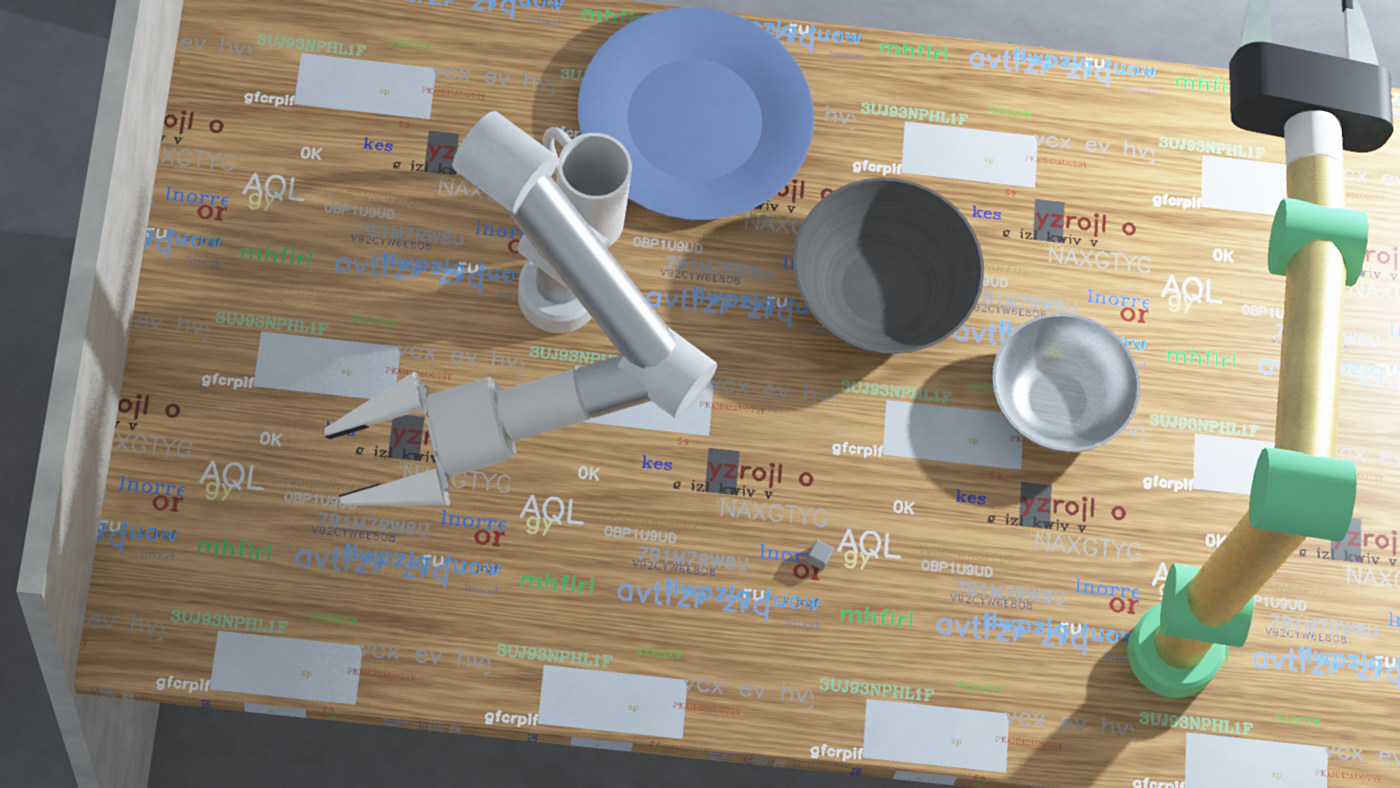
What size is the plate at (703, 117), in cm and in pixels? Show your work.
Physical span ≈ 21.8 cm
Edges: (632, 22), (765, 200)
Apparent span = √((765 - 632)² + (200 - 22)²) = 222 px
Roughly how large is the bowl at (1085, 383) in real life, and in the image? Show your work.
Physical span ≈ 13.2 cm
Edges: (993, 383), (1139, 383)
Apparent span = 1139 - 993 = 146 px
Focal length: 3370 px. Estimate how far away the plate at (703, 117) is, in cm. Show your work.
Depth = focal length · physical span / apparent span = 3370 · 21.8 / 222 = 330.9 cm
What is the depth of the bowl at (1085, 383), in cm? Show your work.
Depth = focal length · physical span / apparent span = 3370 · 13.2 / 146 = 304.7 cm
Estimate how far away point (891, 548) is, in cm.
302.2
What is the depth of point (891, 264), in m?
3.12
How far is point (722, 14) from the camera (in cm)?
318.9
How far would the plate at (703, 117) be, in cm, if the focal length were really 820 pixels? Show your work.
Depth = focal length · physical span / apparent span = 820 · 21.8 / 222 = 80.5 cm
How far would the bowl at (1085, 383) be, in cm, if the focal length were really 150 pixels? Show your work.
Depth = focal length · physical span / apparent span = 150 · 13.2 / 146 = 13.6 cm
